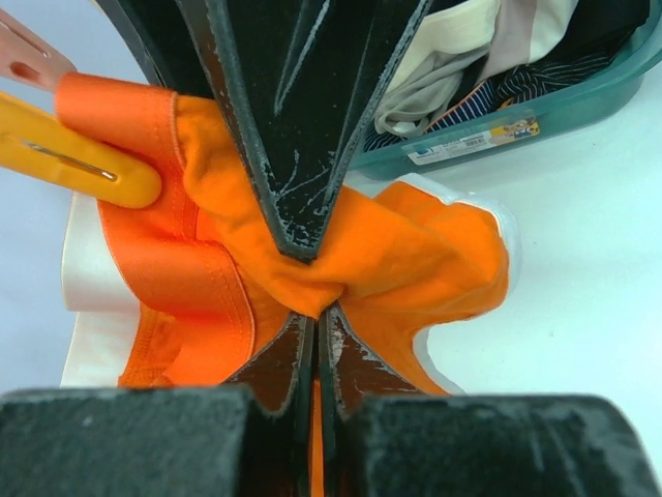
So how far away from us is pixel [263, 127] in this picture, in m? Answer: 0.100 meters or so.
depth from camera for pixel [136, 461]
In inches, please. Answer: Estimated at 1.2 inches.
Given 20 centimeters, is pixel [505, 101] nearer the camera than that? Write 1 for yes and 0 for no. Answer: 0
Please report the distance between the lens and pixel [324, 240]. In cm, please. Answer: I'd estimate 12.2 centimeters.
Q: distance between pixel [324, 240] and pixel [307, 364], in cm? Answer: About 4.2 centimeters, straight-line.
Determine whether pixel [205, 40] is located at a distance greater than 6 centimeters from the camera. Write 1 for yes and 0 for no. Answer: 1
